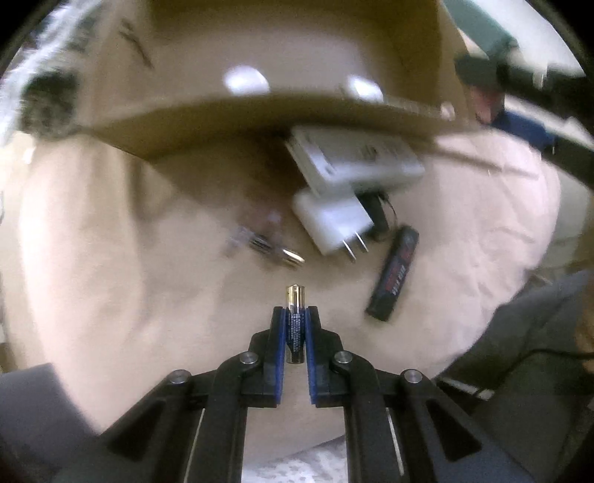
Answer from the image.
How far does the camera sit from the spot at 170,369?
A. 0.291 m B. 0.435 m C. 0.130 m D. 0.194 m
C
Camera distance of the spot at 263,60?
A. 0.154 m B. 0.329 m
A
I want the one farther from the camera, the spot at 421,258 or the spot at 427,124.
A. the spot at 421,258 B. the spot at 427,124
A
